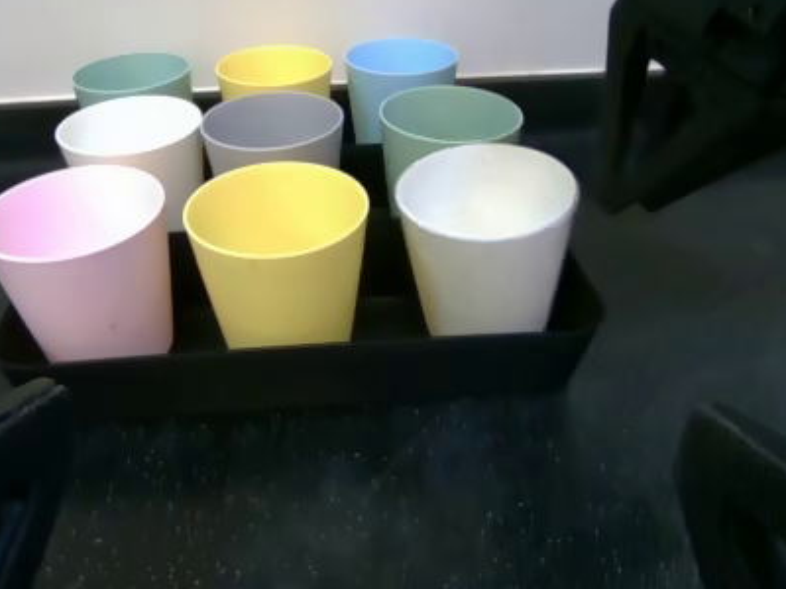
1. Tallying items from right to left across the image, does the yellow cup at <280, 213> get tallied before the pink cup at <69, 232>?
yes
2. A bar sliding in from the left side of the image would reach which one last, the white cup at <484, 195> or the pink cup at <69, 232>?
the white cup
3. Put a dot at the midpoint of the yellow cup at <280, 213> and the white cup at <484, 195>: is the white cup at <484, 195> to the dot's right or left?
right
